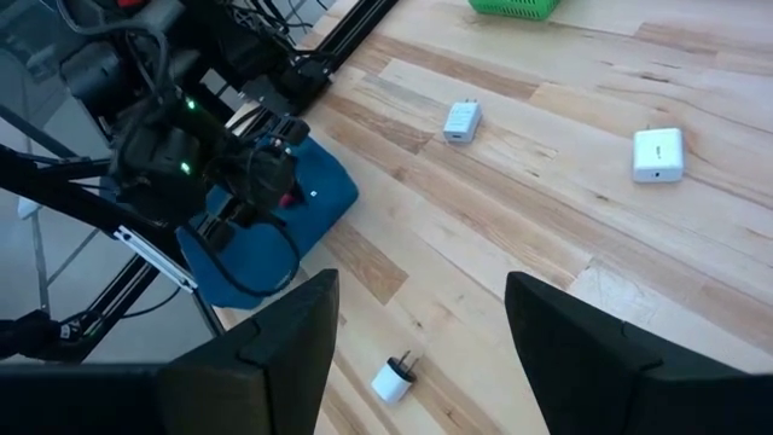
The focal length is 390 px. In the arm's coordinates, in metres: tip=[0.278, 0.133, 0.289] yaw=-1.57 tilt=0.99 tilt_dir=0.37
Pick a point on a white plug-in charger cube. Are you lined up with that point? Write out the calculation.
White plug-in charger cube: pixel (463, 120)
Where the gripper would land, going straight down: (567, 397)
Error right in the picture ~ -0.053 m
Error up in the picture ~ 0.329 m
Picture right, in the arm's axes = (cos(yaw), sin(yaw)) = (cos(-1.57), sin(-1.57)) = (0.001, -1.000)
Picture up, in the arm's axes = (-sin(yaw), cos(yaw)) = (1.000, 0.001)
Move = error right * picture right + error up * picture up = -0.053 * (0.001, -1.000) + 0.329 * (1.000, 0.001) = (0.329, 0.053) m
Goal = tip + move = (0.278, 0.133) + (0.329, 0.053) = (0.607, 0.186) m
Length of the move = sqrt(0.329**2 + 0.053**2) = 0.333 m
Lined up (within 0.02 m)? 0.333 >= 0.02, so no
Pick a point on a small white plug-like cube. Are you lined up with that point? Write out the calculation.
Small white plug-like cube: pixel (658, 144)
Where the gripper would land, going straight down: (567, 397)
Error right in the picture ~ 0.132 m
Error up in the picture ~ 0.214 m
Picture right, in the arm's axes = (cos(yaw), sin(yaw)) = (cos(-1.57), sin(-1.57)) = (0.001, -1.000)
Picture up, in the arm's axes = (-sin(yaw), cos(yaw)) = (1.000, 0.001)
Move = error right * picture right + error up * picture up = 0.132 * (0.001, -1.000) + 0.214 * (1.000, 0.001) = (0.214, -0.132) m
Goal = tip + move = (0.278, 0.133) + (0.214, -0.132) = (0.492, 0.001) m
Length of the move = sqrt(0.214**2 + (-0.132)**2) = 0.251 m
Lined up (within 0.02 m)? 0.251 >= 0.02, so no
